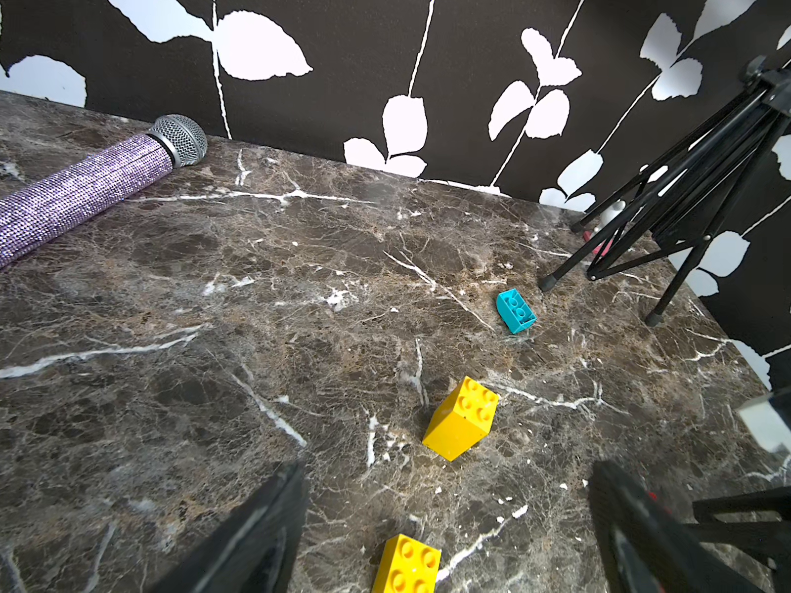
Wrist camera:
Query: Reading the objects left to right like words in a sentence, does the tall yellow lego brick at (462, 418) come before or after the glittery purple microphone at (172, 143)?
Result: after
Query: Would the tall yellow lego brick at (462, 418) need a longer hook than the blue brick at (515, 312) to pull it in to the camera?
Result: no
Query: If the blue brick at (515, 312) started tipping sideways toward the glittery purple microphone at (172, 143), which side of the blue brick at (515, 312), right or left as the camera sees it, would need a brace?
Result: left
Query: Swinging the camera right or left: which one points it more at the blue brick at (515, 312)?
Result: right
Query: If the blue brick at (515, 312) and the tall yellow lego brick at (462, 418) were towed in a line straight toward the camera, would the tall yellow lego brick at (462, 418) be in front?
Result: yes
